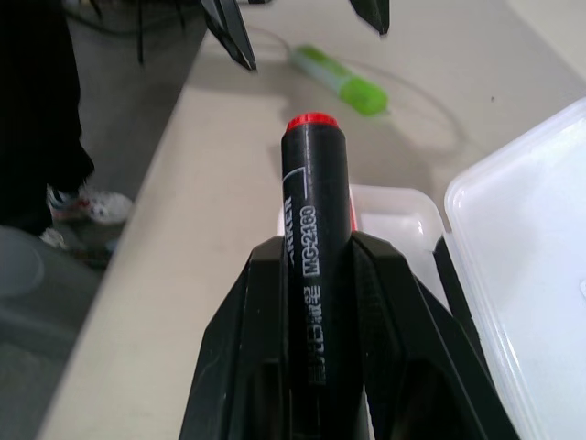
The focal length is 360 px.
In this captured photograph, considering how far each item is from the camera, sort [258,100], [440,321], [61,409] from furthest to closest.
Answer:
[258,100]
[61,409]
[440,321]

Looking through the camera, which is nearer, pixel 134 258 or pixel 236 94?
pixel 134 258

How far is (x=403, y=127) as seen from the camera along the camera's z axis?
283 mm

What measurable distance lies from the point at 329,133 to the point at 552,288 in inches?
4.71

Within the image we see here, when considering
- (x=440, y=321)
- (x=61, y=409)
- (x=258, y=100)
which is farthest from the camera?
(x=258, y=100)

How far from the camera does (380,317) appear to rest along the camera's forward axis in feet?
0.218

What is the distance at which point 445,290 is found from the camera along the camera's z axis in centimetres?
18.2

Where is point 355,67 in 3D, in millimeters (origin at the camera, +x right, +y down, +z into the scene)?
(64, -144, 341)

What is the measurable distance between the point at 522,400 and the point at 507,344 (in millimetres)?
22

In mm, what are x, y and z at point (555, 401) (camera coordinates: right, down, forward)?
(98, 67, 131)

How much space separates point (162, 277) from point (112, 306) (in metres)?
0.026

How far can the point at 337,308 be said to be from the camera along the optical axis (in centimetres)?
8.1

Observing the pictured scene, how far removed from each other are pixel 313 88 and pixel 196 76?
0.325 feet

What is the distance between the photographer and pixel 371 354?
7.1 cm

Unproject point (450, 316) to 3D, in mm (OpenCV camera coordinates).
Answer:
(30, 18, 66)

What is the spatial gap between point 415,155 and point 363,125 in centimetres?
4.7

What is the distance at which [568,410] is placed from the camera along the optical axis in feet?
0.417

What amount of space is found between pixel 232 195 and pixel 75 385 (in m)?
0.122

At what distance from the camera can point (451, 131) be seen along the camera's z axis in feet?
0.937

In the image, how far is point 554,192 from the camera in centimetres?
16.5

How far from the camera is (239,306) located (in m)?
0.069

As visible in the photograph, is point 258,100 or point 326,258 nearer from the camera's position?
point 326,258

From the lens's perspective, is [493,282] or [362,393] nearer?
[362,393]
